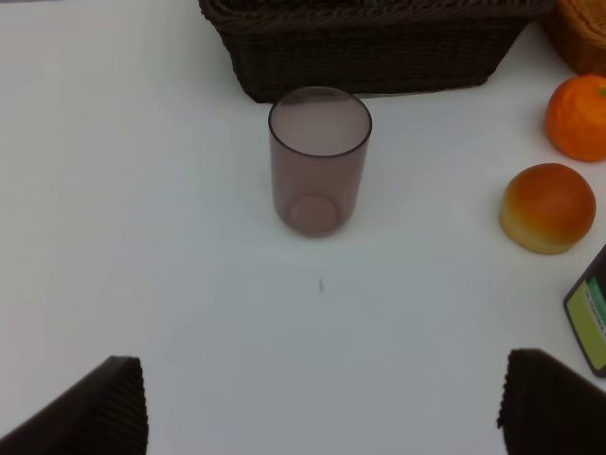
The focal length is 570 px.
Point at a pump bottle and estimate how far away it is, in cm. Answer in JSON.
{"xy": [589, 318], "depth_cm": 36.6}
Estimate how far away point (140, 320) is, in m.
0.386
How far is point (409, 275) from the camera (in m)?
0.419
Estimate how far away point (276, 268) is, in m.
0.417
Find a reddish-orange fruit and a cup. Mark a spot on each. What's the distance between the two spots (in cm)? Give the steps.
Reddish-orange fruit: pixel (579, 118), depth ≈ 47.0 cm
Cup: pixel (319, 157), depth ≈ 35.2 cm
Difference in the image plane ≈ 21.8 cm
Depth difference = 47.0 - 35.2 = 11.8 cm
Total distance = √(difference in the image plane² + depth difference²) = √(21.8² + 11.8²) = 24.8 cm
